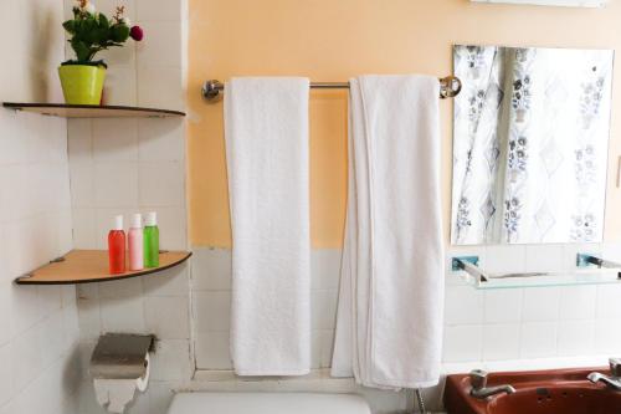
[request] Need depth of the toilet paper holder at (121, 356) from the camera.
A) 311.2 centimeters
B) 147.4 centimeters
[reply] B
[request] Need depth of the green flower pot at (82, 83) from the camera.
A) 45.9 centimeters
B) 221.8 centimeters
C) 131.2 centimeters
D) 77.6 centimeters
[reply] C
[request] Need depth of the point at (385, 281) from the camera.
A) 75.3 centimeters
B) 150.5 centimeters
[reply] B
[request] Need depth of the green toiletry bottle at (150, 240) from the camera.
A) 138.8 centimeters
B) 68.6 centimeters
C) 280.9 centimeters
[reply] A
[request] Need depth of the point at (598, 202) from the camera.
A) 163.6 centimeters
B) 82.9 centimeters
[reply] A
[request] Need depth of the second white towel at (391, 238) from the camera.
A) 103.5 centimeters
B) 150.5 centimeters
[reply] B
